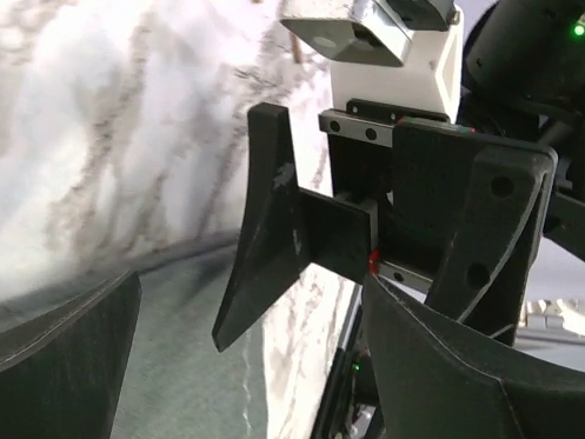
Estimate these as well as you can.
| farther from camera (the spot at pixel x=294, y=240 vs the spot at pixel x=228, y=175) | the spot at pixel x=228, y=175 |
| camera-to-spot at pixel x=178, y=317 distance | 26.2 cm |
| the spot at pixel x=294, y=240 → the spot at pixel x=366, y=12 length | 12.4 cm |
